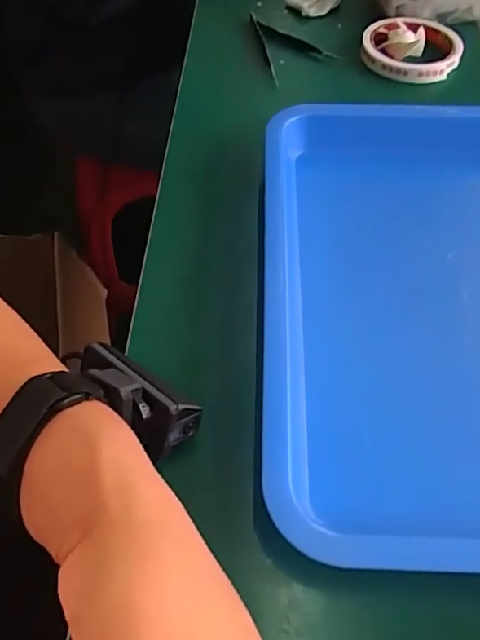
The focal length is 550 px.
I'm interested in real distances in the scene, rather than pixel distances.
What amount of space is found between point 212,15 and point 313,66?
0.494 feet

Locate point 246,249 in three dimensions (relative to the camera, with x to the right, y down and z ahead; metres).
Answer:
(0.005, -0.050, 0.384)

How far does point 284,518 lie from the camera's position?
248 millimetres

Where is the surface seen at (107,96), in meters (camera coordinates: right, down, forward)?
(-0.212, -0.356, 0.854)

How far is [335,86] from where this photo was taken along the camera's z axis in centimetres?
50.8

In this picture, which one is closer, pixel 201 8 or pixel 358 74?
pixel 358 74

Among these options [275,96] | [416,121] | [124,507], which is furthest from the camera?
[275,96]

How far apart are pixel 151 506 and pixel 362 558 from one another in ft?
0.322

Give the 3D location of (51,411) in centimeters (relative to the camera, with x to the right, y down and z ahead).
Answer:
(-8.3, 4.0, 24.3)

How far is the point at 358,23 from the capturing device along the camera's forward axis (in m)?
0.524

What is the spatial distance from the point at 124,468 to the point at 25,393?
0.063 m

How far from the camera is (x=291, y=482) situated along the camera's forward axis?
25.9 centimetres

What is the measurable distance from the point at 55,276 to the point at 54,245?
4.9 centimetres

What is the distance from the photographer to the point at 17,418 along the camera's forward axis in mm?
243

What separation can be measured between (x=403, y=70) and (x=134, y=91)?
483 millimetres

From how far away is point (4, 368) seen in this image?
281mm

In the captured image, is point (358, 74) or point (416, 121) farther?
point (358, 74)

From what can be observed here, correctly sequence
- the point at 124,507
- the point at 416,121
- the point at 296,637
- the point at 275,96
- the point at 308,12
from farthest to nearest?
the point at 308,12
the point at 275,96
the point at 416,121
the point at 296,637
the point at 124,507

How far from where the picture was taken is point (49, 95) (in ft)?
2.856

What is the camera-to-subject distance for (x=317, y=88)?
0.505 metres

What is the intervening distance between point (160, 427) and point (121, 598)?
98 millimetres

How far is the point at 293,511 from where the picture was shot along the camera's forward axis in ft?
0.820

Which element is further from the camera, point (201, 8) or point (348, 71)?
point (201, 8)
